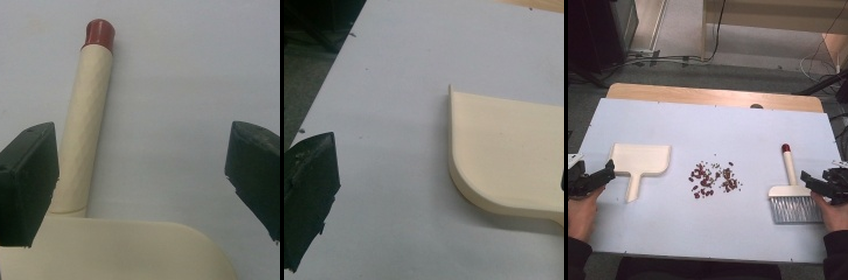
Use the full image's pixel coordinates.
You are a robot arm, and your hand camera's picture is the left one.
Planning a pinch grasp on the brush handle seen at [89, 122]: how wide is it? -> about 2.1 centimetres
